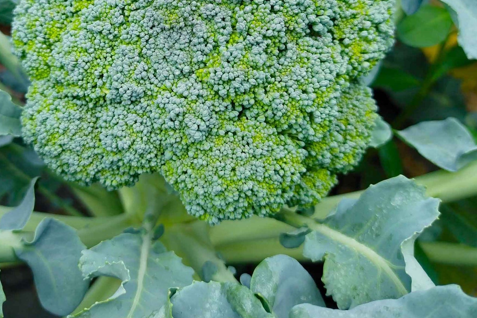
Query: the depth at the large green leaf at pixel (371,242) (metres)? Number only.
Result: 0.307
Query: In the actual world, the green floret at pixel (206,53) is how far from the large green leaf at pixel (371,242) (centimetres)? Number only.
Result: 10.3
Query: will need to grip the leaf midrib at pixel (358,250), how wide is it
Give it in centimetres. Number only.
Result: 0.4
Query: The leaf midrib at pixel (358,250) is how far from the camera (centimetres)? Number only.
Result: 30.8
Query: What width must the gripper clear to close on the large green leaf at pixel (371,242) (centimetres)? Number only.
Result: 5.7
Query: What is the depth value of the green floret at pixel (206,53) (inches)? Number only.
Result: 12.2
